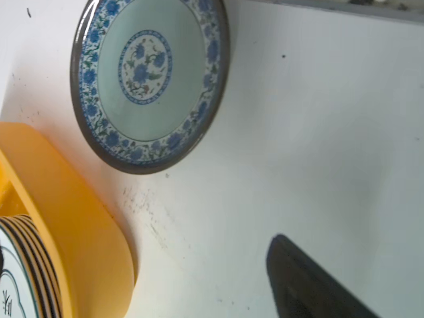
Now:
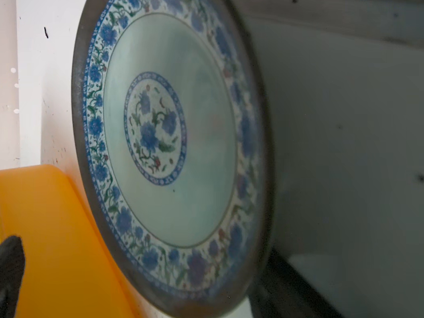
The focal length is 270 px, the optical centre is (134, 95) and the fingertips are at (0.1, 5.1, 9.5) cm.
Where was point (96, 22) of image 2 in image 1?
out of view
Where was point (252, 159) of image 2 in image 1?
[215, 61]
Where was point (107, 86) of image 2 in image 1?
[104, 45]
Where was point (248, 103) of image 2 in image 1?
[216, 32]
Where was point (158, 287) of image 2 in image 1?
[145, 164]
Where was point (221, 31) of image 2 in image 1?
out of view
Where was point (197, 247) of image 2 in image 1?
[174, 131]
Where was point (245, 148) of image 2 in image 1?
[210, 58]
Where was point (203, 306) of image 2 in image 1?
[182, 152]
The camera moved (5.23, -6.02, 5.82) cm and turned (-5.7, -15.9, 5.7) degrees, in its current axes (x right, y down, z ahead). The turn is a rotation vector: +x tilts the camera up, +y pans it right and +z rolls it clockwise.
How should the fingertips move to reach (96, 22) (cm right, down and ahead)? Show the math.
In image 1: out of view, so can't triangulate
Depth ≈ 16.4 cm
Right of the camera ≈ -2.3 cm
Down from the camera ≈ -4.2 cm
Offset = (right, down, depth) − fingertips = (-2.3, -4.2, 16.4) − (0.1, 5.1, 9.5) = (-2.4, -9.3, 6.9) cm
Is that point where the fingertips would close? no
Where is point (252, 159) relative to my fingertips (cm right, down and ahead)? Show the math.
In image 1: (215, 61)
Lens distortion: small
With the camera's turn undone = (215, 61) rotated by (5.7, 15.9, -5.7) degrees = (303, 13)
Shift in y = 13 − 159 = -146 px
Pixels from centre = 13 − 95 = -82 px
Depth = (focal length × move down − pixels from centre × move ahead) ÷ shift = (270 × (-6.02) − (-82) × 5.82) ÷ (-146) = (-1625.4 − (-477.24)) ÷ (-146) = -1148.16 ÷ (-146) = 7.9 cm
Right of the camera = (x − centre x) × depth ÷ focal length = (252 − 134) × 7.9 ÷ 270 = 3.5 cm
Down from the camera = (y − centre y) × depth ÷ focal length = (159 − 95) × 7.9 ÷ 270 = 1.9 cm
Offset = (right, down, depth) − fingertips = (3.5, 1.9, 7.9) − (0.1, 5.1, 9.5) = (3.4, -3.2, -1.6) cm
Is that point where the fingertips would close? no
